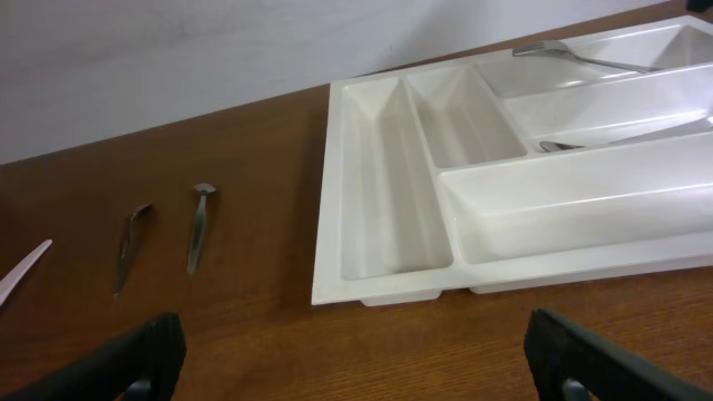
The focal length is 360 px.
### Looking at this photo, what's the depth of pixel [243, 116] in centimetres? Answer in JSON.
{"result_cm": 55.1}

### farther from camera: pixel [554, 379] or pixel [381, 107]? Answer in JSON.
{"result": "pixel [381, 107]"}

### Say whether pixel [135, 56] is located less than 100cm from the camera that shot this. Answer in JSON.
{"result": true}

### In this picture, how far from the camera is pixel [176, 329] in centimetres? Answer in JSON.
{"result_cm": 9.3}

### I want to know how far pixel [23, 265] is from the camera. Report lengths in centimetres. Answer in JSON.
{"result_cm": 37.5}

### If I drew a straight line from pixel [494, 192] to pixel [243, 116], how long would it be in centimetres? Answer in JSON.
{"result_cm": 40.2}

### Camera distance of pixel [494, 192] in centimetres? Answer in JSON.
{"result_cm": 29.9}

